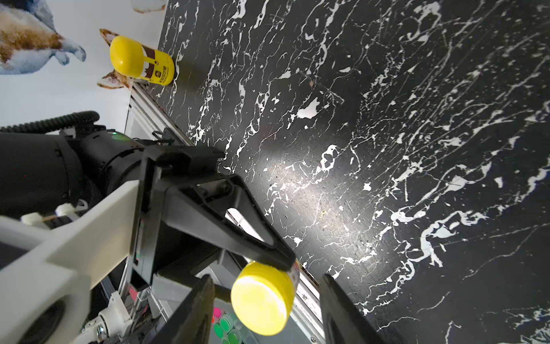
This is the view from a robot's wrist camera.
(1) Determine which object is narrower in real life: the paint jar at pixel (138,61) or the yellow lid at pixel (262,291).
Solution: yellow lid
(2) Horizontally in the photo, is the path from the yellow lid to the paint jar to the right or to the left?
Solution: left
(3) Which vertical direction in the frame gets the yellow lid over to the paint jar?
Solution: up
